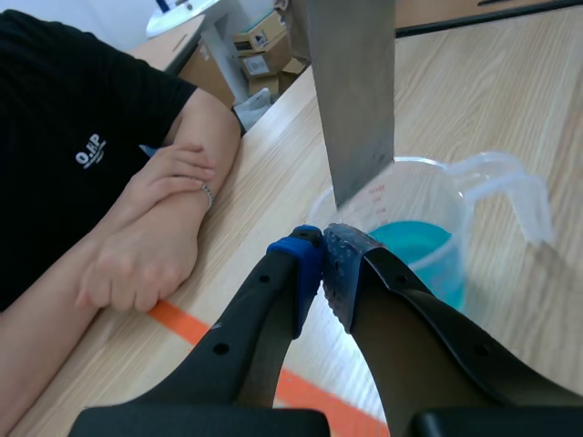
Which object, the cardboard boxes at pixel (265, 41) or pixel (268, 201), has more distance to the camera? My answer is the cardboard boxes at pixel (265, 41).
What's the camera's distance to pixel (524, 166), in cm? 29.5 cm or so.
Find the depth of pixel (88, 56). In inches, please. Close to 18.3 in.
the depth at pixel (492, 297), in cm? Its depth is about 23.2 cm.
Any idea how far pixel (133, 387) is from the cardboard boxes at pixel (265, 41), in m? Roughly 1.877 m in a straight line.
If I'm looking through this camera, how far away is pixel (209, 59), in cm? Roughly 146.4 cm.
